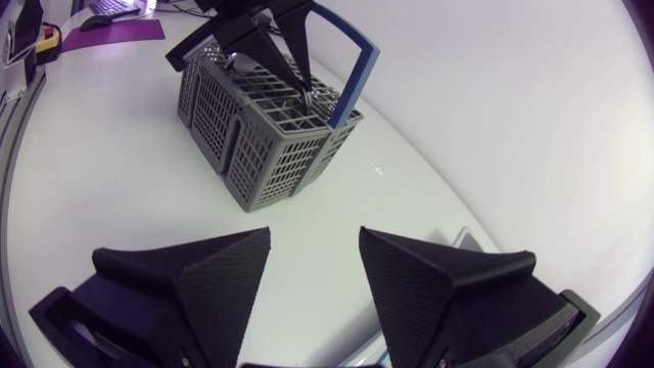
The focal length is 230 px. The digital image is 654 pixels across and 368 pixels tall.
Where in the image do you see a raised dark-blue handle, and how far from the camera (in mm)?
[359, 74], 187 mm

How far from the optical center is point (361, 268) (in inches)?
10.77

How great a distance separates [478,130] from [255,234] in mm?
648

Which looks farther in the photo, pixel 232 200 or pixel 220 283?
pixel 232 200

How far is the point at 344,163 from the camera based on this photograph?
0.421m

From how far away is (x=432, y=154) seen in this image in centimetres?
63.1

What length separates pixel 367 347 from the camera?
0.166 metres

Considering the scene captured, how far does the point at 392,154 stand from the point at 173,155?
46.8 cm

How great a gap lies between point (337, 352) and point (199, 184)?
9.47 inches

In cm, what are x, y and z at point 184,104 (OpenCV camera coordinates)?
(-18.9, -9.6, 28.1)

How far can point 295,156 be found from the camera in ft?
0.726

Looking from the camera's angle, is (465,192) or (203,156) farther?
(465,192)

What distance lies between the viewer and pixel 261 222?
25.6 cm

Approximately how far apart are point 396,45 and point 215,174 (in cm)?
64.9

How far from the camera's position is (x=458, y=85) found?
1.740ft

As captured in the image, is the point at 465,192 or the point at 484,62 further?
the point at 465,192

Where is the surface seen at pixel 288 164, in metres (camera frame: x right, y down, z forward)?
(-0.028, -0.008, 0.222)

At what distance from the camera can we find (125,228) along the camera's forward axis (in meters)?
0.166
